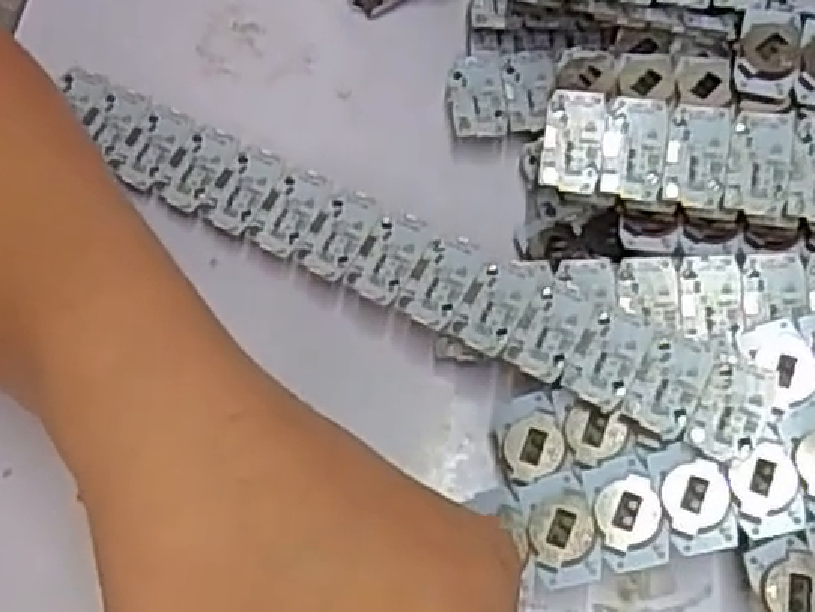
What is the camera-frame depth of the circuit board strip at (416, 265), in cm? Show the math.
Edges: (69, 106), (768, 419)
True span parallel to the image plane ≈ 23.3 cm
Apparent span = √((768 - 69)² + (419 - 106)²) = 766 px
Focal length ≈ 1030 px
Distance = focal length × true span / apparent span = 1030 × 23.3 / 766 = 31.3 cm
